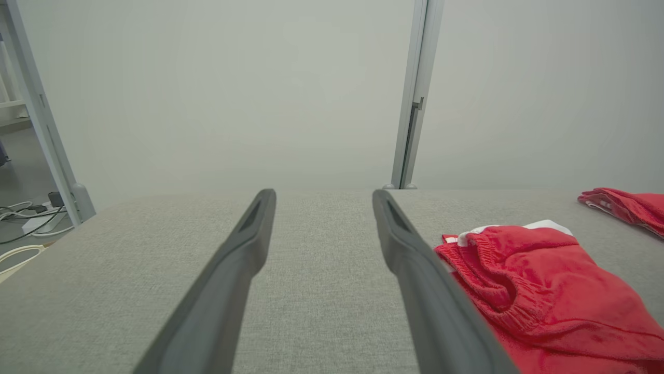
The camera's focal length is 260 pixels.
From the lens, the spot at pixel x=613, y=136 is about 756 millimetres away.
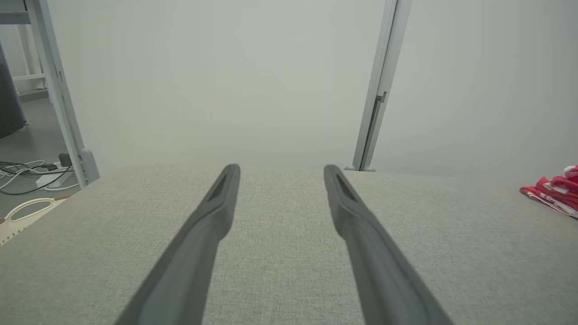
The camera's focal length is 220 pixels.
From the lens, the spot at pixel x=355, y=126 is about 739 millimetres away.
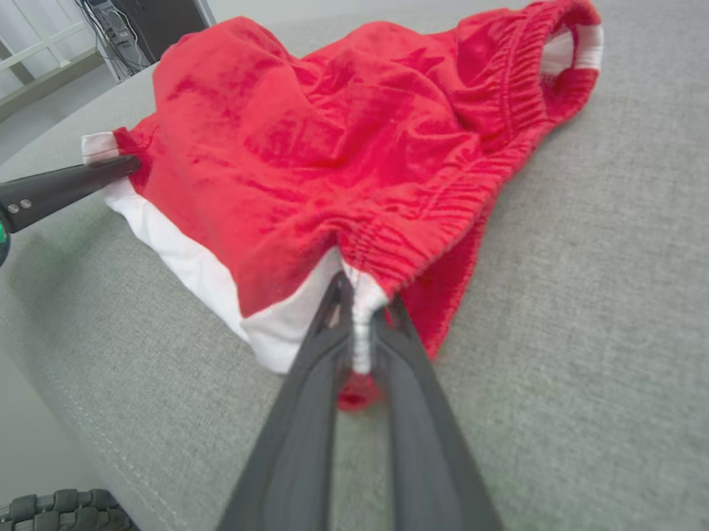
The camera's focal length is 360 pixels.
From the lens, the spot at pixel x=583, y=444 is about 93 millimetres away.
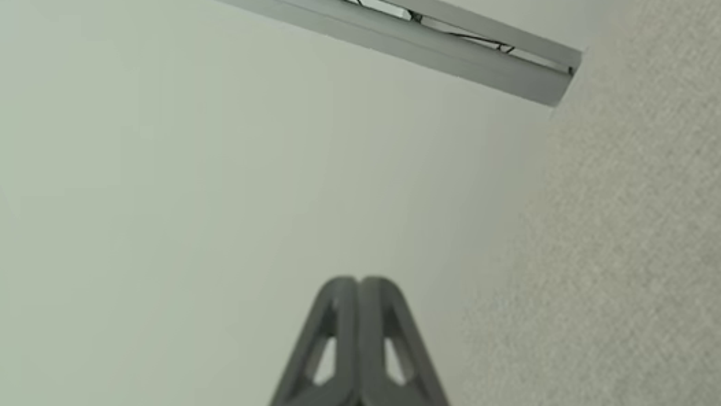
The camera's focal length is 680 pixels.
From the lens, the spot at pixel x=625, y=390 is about 237 millimetres away.
